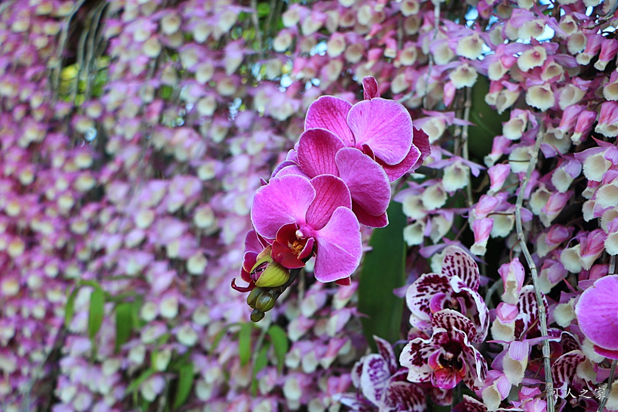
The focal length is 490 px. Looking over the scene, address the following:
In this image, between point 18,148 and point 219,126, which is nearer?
point 219,126

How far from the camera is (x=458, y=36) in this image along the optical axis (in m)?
0.63

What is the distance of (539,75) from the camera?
559 millimetres

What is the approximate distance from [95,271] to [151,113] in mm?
369

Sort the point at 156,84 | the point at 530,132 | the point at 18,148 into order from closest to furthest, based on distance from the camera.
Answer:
the point at 530,132 → the point at 156,84 → the point at 18,148

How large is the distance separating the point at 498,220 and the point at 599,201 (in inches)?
4.9

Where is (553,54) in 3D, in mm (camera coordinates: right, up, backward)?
(279, 173, -560)

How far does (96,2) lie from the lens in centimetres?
128

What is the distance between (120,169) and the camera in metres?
1.17

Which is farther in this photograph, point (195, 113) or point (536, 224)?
point (195, 113)

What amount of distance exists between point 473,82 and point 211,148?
0.59 m

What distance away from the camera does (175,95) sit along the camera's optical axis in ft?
3.50

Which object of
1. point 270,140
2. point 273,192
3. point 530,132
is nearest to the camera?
point 273,192

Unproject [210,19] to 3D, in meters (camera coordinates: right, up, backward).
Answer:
(-0.19, 0.37, -0.97)

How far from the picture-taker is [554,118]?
558mm

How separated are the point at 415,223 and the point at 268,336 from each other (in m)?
0.35

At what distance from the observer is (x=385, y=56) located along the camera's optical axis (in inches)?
30.0

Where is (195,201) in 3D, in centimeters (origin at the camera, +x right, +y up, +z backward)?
(-23, 1, -101)

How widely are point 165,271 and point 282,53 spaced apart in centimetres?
48

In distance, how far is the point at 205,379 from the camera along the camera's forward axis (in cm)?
88

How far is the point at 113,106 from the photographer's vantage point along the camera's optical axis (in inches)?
45.0

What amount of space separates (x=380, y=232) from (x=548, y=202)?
21 centimetres

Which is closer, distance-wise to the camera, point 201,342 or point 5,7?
point 201,342
